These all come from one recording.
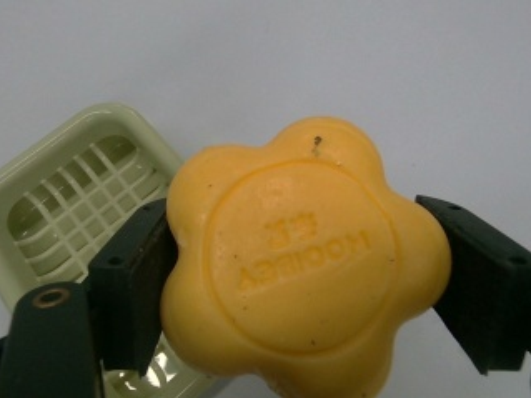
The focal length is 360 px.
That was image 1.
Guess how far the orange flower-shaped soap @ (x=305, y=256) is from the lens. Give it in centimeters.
6cm
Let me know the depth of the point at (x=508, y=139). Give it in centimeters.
18cm
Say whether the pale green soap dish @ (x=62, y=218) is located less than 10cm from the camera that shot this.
no
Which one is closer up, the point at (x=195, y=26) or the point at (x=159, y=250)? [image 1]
the point at (x=159, y=250)
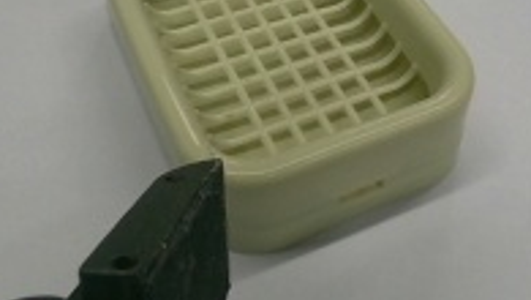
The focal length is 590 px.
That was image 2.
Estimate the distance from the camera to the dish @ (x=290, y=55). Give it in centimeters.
19cm
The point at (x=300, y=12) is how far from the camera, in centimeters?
20cm
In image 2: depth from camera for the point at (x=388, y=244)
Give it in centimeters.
16cm
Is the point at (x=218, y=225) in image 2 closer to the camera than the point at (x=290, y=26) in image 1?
yes
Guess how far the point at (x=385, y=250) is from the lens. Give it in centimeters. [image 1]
7cm
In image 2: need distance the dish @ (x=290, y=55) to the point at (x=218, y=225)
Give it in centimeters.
10cm
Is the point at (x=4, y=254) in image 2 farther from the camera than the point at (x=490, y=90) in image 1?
no
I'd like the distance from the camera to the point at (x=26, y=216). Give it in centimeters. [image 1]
16cm
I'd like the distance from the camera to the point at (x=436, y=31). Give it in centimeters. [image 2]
17cm
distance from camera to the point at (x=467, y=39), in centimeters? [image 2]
21cm
